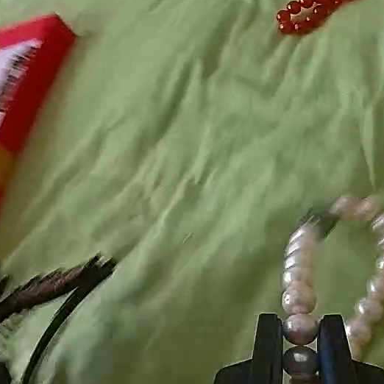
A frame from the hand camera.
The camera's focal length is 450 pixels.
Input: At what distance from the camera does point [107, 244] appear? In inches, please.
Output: 9 in.
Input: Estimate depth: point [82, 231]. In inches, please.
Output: 10 in.
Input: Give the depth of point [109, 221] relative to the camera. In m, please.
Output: 0.24 m.
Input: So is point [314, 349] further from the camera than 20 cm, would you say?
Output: No.
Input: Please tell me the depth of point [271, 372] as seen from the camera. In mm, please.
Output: 92 mm.
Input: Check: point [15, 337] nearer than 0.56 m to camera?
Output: Yes.
